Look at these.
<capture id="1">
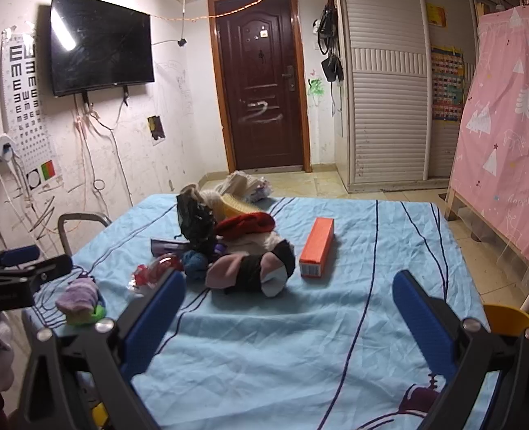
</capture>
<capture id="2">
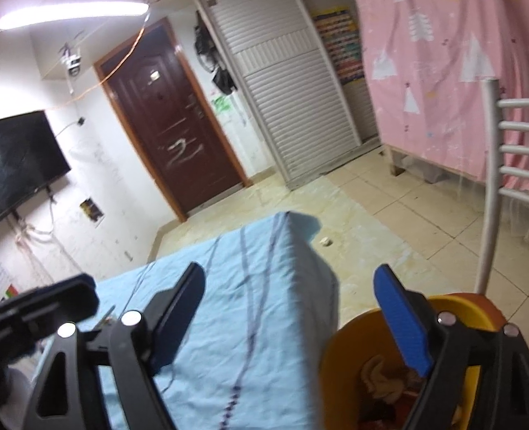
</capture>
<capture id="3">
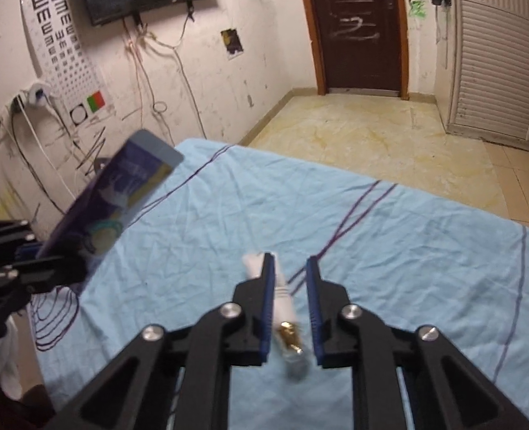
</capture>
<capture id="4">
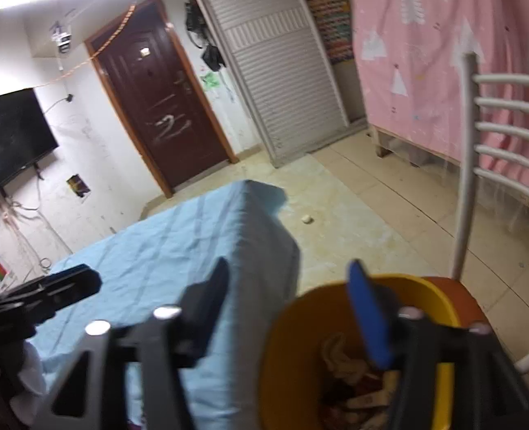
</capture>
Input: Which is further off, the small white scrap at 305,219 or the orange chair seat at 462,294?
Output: small white scrap
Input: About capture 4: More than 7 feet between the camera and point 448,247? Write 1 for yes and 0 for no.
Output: 0
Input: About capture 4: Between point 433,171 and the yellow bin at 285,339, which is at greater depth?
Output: point 433,171
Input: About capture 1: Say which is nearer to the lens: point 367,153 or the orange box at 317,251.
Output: orange box at 317,251
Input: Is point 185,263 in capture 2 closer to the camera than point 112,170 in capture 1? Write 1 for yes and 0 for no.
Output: 1
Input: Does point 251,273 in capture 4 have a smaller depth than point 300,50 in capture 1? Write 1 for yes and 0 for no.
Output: 1
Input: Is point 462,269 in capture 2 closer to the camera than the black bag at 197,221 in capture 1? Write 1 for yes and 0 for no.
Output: 0
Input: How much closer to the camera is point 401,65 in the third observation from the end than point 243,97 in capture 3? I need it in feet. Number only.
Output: 2.3
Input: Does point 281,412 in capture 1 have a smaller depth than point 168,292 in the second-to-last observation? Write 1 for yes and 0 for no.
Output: 1
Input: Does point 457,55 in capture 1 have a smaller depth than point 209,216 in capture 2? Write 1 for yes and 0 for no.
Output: 1
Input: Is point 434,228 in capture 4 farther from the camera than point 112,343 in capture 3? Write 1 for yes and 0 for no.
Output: 1
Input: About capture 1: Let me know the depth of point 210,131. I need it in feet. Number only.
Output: 8.5
